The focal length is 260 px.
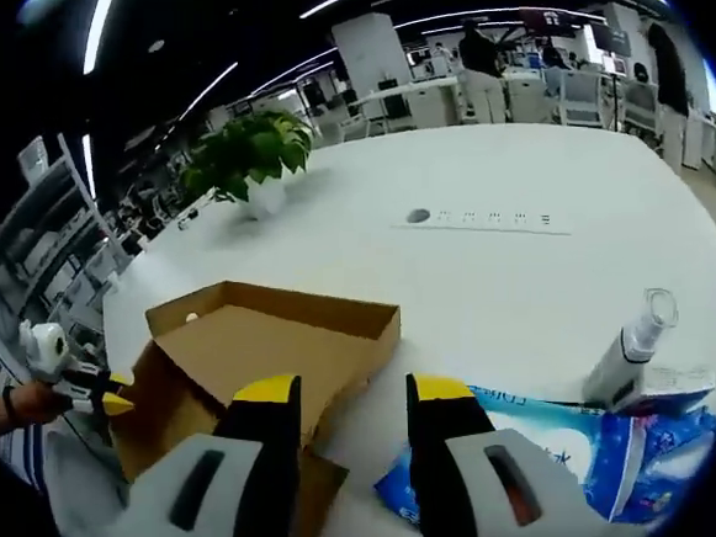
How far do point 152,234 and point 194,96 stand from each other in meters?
3.054

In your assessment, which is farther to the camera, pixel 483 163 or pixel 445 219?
pixel 483 163

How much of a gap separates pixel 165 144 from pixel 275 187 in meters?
5.741

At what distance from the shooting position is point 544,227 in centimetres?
30.1

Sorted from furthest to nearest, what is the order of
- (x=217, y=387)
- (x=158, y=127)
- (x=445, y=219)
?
(x=158, y=127)
(x=445, y=219)
(x=217, y=387)

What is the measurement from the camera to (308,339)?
10.72 inches

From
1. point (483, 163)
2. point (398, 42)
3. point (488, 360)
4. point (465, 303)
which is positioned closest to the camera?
point (488, 360)

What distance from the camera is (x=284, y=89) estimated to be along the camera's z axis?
4531 mm

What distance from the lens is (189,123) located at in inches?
162.11

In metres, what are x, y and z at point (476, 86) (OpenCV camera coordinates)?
(1.095, -1.652, 1.765)

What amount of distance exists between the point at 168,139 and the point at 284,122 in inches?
227.04

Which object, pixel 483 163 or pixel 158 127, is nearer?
pixel 483 163

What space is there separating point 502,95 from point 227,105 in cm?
529.7

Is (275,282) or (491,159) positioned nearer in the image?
(275,282)

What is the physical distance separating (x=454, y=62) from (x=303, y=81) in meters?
3.135

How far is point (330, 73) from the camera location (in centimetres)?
432.5

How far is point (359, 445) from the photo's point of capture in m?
0.194

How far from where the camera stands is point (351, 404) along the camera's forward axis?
228 millimetres

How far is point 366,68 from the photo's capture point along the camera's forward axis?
12.827 ft

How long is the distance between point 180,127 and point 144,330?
19.151 ft

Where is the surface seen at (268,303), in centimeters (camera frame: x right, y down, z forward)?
(-11.8, 4.6, 32.5)

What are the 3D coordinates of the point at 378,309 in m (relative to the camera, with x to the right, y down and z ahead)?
(0.020, 0.039, 0.244)

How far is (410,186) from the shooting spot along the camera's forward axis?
512mm
